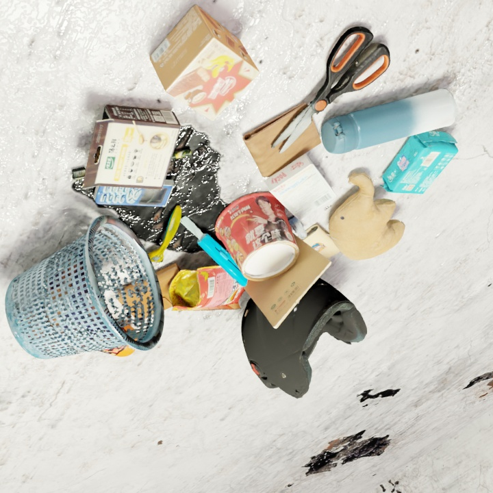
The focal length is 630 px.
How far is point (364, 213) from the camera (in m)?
1.182
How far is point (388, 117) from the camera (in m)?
1.001
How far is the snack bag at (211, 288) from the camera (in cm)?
123.0
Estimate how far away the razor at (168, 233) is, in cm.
110.1
